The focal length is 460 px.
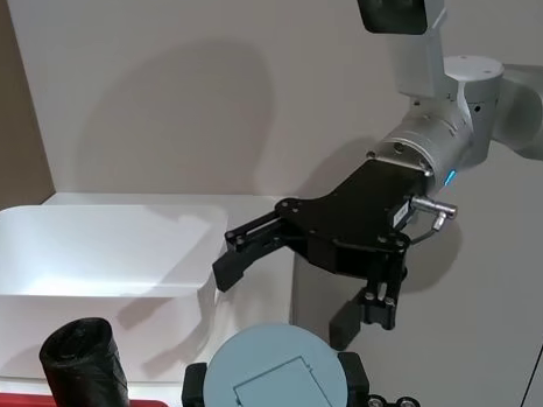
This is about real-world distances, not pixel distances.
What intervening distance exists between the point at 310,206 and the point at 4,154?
673 mm

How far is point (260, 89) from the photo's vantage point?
0.795 meters

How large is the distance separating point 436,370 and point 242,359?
3.238 ft

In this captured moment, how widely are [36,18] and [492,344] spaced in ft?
3.557

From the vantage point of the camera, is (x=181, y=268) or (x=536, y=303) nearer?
(x=181, y=268)

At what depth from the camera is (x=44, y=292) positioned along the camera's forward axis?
0.590 metres

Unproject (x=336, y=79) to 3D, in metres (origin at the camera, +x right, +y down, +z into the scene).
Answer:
(0.107, -0.205, 0.780)

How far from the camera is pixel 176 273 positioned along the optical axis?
614 mm

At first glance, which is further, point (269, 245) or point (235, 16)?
point (235, 16)

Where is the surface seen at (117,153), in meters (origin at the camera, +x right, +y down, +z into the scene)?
(-0.292, -0.094, 0.863)

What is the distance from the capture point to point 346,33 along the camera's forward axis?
749 millimetres

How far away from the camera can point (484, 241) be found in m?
0.882

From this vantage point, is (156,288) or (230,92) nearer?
(156,288)

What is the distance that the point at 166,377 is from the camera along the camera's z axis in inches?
17.70

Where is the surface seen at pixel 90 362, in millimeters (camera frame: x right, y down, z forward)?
(-108, 94, 265)

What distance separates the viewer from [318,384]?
0.523 feet

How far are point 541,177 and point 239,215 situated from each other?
0.536 m

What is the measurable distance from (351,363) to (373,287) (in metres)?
0.071

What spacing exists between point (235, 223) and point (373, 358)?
0.492m

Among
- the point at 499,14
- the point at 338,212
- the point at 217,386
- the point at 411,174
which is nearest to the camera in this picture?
the point at 217,386

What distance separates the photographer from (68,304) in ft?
1.314

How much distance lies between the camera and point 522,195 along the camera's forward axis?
0.839 meters

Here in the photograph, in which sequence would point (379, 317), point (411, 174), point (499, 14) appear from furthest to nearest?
point (499, 14)
point (411, 174)
point (379, 317)
